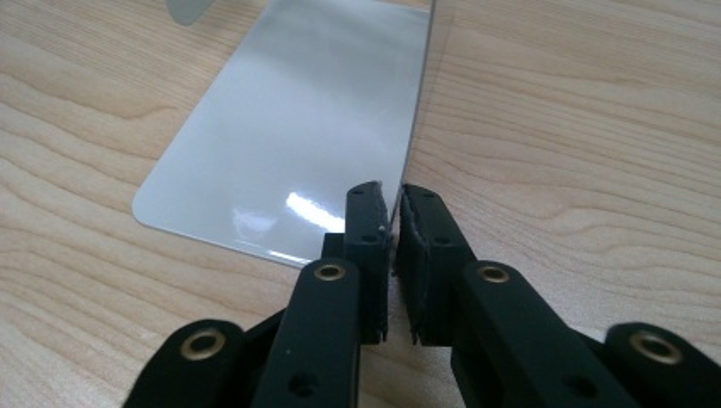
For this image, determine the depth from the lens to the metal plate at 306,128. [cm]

13.8

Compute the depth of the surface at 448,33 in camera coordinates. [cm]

16.5

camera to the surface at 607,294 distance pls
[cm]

10.4

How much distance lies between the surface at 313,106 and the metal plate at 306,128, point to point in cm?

1.1

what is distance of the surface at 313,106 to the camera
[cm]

14.4

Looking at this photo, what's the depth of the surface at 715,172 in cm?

12.4

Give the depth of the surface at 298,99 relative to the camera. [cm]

14.6

